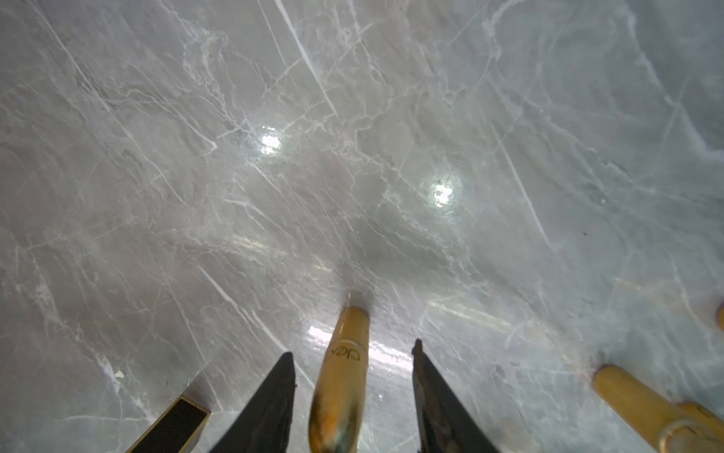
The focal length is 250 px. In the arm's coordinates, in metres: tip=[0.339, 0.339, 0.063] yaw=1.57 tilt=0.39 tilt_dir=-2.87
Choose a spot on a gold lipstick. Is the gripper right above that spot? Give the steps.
Gold lipstick: at (344, 373)
Going straight down, the gripper lands at: (355, 366)
Offset right in the image ≈ -0.004 m
Offset up in the image ≈ -0.001 m
Image right, in the arm's axes = (cos(yaw), sin(yaw)) = (cos(1.57), sin(1.57)) = (0.001, 1.000)
Image up, in the arm's axes = (-sin(yaw), cos(yaw)) = (-1.000, 0.001)
Move = offset right × image right + offset up × image up = -0.004 × (0.001, 1.000) + (-0.001) × (-1.000, 0.001) = (0.001, -0.004) m
New position = tip + move = (0.339, 0.339) + (0.001, -0.004) = (0.340, 0.335) m
Length of the move = √(0.001² + (-0.004)²) = 0.004 m
Lined up (within 0.02 m)? 0.004 < 0.02, so yes
